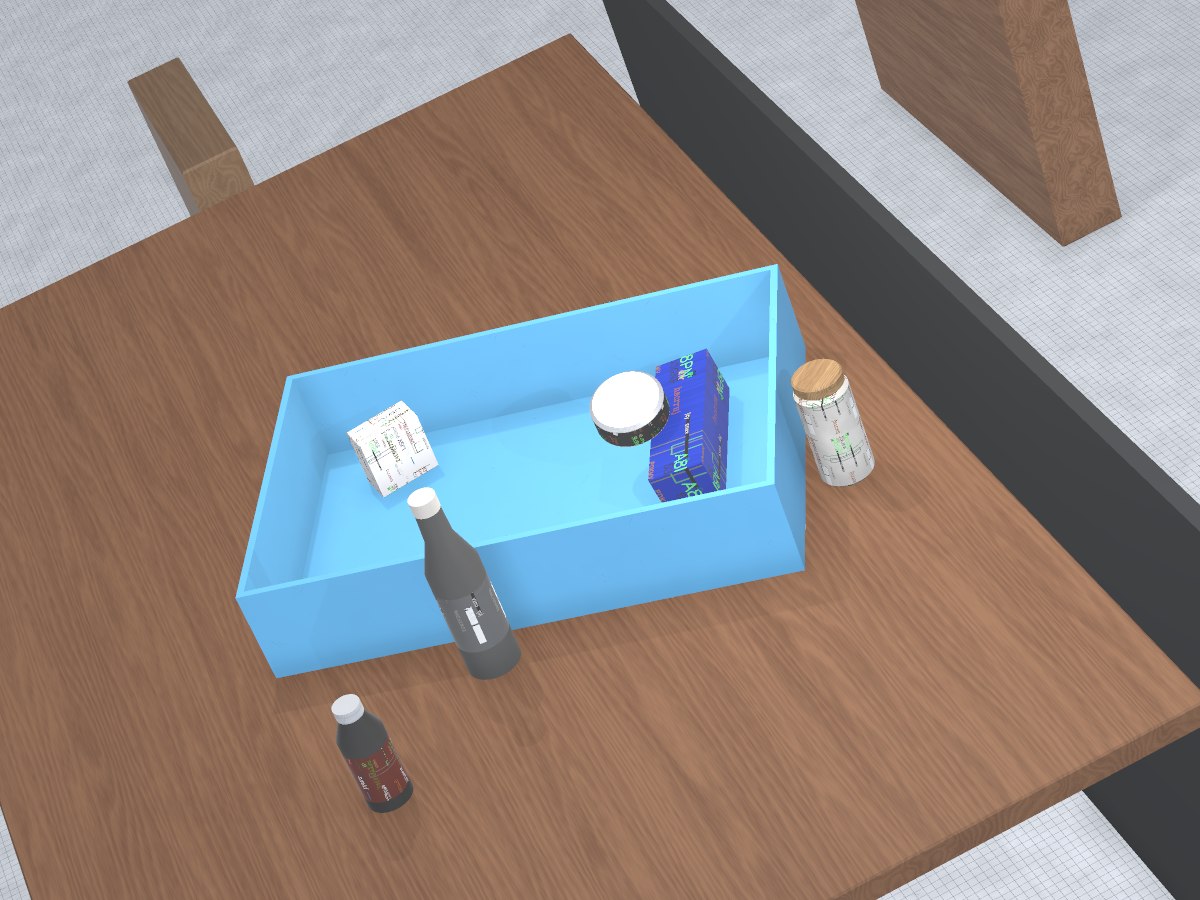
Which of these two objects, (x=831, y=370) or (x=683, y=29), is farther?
(x=683, y=29)

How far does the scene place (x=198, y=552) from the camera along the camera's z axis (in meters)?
3.496

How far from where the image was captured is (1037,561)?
9.910ft

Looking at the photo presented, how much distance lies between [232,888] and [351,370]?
0.721 metres

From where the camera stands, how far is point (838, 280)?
3679 mm

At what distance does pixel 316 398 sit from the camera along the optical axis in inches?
138.38

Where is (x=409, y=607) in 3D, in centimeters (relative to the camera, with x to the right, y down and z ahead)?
(-20.4, 16.9, 318.7)

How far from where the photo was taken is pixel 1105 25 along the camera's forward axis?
5152 millimetres

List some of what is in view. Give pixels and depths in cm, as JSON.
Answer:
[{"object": "can", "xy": [629, 408], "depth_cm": 326.8}, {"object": "jar", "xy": [832, 423], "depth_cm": 315.4}]

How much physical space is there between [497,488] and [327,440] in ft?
0.858

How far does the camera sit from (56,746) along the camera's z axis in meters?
3.289

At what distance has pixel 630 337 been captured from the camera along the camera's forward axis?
3.435 meters

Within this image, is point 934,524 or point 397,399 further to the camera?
point 397,399

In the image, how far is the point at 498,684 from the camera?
313.5 cm

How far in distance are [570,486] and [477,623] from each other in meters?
0.313

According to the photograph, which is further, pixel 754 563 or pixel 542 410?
pixel 542 410

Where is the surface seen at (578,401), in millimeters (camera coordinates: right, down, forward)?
(-25, -57, 3490)

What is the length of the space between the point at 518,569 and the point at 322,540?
37.0 centimetres
